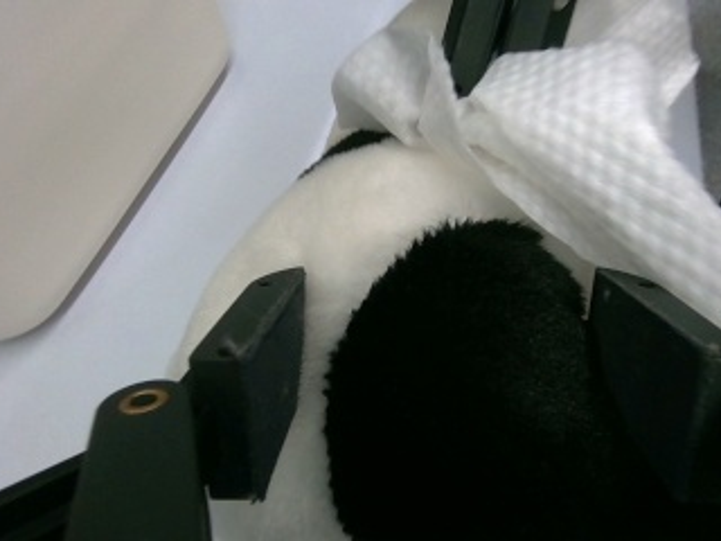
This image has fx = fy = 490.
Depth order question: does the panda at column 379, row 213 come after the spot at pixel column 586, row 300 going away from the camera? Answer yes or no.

Yes.

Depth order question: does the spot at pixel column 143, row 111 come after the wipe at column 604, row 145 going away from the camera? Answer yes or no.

Yes.

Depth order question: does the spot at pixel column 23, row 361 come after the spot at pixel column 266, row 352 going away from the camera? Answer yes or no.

Yes.

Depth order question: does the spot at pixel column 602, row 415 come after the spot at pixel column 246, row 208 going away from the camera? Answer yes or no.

No.

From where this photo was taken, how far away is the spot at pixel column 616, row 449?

8.6 centimetres.

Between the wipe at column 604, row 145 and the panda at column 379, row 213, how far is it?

5.4 centimetres.

